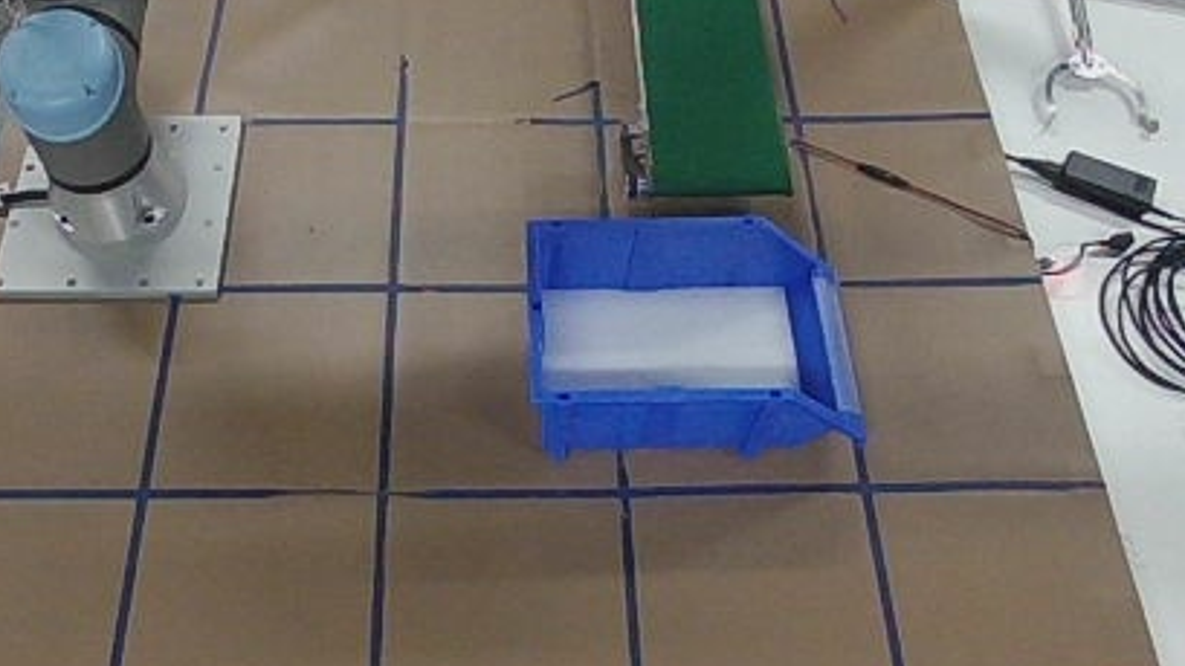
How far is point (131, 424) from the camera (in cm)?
110.4
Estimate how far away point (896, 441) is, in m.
1.084
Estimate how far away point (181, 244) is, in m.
1.196
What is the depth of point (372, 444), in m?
1.086
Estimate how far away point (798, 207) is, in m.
1.227
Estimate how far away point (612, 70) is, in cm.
133.5
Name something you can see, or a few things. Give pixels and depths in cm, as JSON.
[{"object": "black power adapter", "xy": [1090, 178], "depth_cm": 132.4}, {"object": "green conveyor belt", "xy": [711, 114], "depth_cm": 121.1}, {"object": "coiled black cable", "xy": [1137, 296], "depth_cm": 124.9}, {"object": "reacher grabber tool", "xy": [1085, 62], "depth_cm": 142.7}, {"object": "white foam pad right bin", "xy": [589, 337], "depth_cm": 111.3}, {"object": "red black conveyor wire", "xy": [873, 172], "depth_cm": 125.6}]
